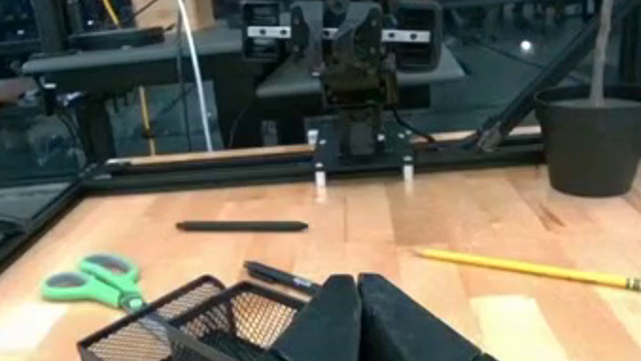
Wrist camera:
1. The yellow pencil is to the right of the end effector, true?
yes
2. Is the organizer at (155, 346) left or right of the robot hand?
left
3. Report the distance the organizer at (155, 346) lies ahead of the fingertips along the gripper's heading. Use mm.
approx. 243 millimetres
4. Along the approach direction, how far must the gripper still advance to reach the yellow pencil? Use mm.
approx. 323 millimetres
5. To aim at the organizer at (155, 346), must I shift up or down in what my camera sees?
down
